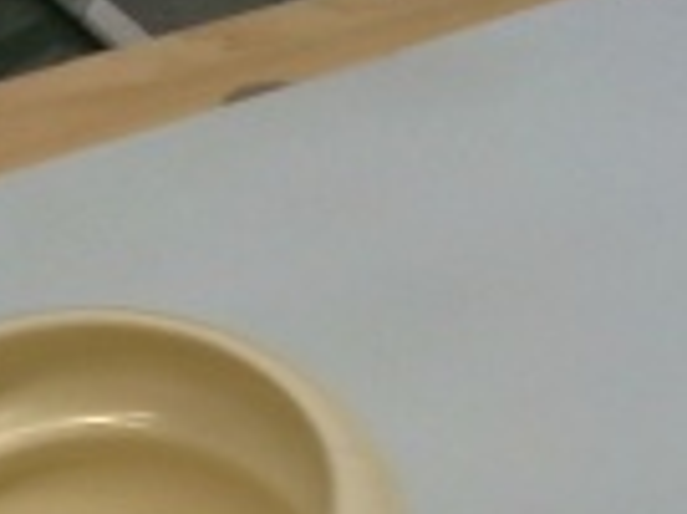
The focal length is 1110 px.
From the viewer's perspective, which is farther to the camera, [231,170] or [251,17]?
[251,17]

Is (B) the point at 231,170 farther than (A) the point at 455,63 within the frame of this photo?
No

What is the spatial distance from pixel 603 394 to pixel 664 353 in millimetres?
31

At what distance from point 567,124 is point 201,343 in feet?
0.989

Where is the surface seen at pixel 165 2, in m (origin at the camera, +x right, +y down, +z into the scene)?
(-0.307, -0.432, 1.940)

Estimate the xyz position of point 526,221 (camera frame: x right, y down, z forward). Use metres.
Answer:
(0.066, -0.012, 0.406)

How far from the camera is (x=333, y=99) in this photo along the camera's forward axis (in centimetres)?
46.3

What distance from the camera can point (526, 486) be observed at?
302mm

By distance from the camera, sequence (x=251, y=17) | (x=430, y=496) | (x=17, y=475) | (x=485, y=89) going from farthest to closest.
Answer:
(x=251, y=17), (x=485, y=89), (x=430, y=496), (x=17, y=475)

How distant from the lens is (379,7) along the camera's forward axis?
22.92 inches

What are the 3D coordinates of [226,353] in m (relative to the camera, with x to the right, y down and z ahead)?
(-0.021, 0.017, 0.192)

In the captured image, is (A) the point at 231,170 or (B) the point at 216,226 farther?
(A) the point at 231,170

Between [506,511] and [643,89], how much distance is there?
0.258m

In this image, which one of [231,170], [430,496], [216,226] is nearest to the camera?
[430,496]

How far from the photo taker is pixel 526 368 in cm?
34.2

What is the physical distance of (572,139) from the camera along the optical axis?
1.491ft

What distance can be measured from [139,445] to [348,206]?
20.3 centimetres

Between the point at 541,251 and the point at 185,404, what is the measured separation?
213 millimetres

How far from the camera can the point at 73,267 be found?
36.2 centimetres

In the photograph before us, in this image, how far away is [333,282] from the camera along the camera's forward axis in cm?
36.7

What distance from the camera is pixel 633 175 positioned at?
0.437 m

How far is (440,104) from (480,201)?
70 mm

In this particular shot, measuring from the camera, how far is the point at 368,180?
41.7 cm
